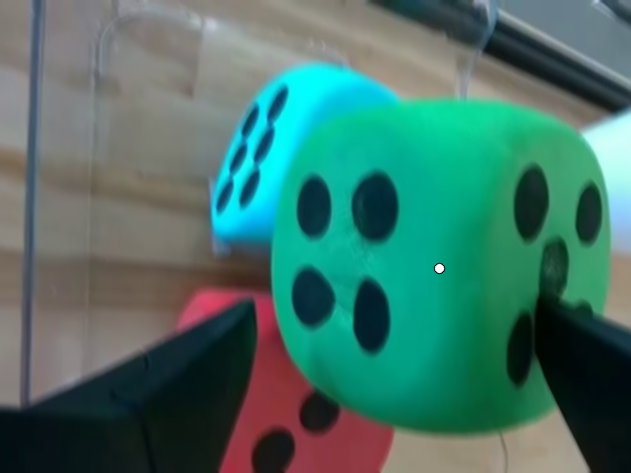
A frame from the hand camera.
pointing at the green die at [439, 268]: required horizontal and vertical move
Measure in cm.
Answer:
Slide 0.7 centimetres to the right and 1.9 centimetres up.
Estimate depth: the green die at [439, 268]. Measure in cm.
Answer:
Approximately 9.0 centimetres.
